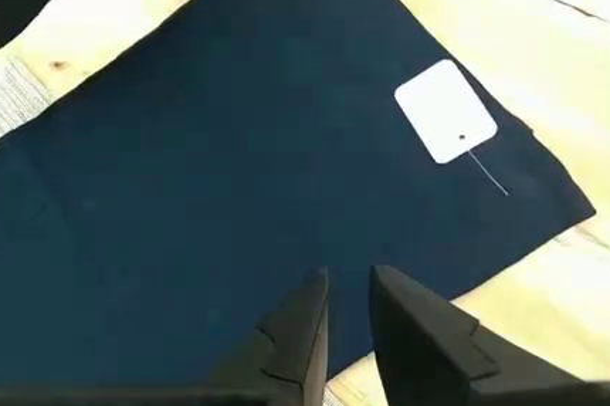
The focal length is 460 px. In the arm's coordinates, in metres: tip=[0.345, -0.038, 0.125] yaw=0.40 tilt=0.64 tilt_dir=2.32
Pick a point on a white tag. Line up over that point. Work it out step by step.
White tag: at (446, 110)
Going straight down, the gripper lands at: (389, 304)
Gap right in the image ~ 0.034 m
Gap up in the image ~ 0.103 m
Image right, in the arm's axes = (cos(yaw), sin(yaw)) = (cos(0.40), sin(0.40)) = (0.921, 0.389)
Image up, in the arm's axes = (-sin(yaw), cos(yaw)) = (-0.389, 0.921)
Move = gap right * image right + gap up * image up = 0.034 * (0.921, 0.389) + 0.103 * (-0.389, 0.921) = (-0.009, 0.108) m
Goal = tip + move = (0.345, -0.038) + (-0.009, 0.108) = (0.336, 0.070) m
Length of the move = sqrt((-0.009)**2 + 0.108**2) = 0.108 m
Lined up before the move (within 0.02 m)? 0.108 >= 0.02, so no
